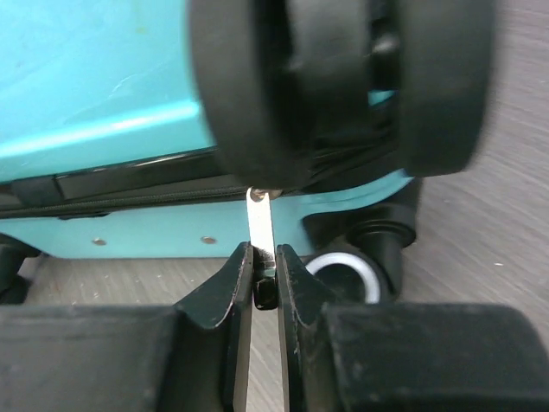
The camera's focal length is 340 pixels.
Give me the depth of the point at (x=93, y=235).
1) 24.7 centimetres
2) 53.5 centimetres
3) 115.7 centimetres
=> 1) 24.7 centimetres
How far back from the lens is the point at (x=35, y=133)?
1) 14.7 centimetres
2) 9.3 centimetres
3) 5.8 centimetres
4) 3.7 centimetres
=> 1) 14.7 centimetres
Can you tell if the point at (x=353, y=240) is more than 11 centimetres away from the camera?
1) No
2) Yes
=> 2) Yes
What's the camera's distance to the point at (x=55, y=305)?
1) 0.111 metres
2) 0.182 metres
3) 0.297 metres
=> 3) 0.297 metres
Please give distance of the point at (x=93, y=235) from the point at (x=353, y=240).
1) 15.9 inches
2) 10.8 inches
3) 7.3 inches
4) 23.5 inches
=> 3) 7.3 inches
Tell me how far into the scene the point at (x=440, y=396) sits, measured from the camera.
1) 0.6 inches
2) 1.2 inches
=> 2) 1.2 inches
